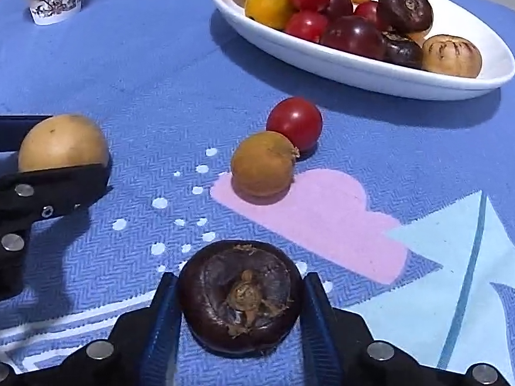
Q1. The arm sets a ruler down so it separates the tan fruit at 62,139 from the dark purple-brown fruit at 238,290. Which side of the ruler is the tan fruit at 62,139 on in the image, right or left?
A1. Left.

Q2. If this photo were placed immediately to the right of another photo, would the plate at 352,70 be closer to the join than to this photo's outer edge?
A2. No.

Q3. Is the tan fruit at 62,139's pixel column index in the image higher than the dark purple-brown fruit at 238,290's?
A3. No.

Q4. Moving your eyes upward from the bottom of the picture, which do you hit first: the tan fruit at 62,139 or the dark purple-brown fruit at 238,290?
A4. The dark purple-brown fruit.

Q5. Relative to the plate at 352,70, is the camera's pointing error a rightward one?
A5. No.

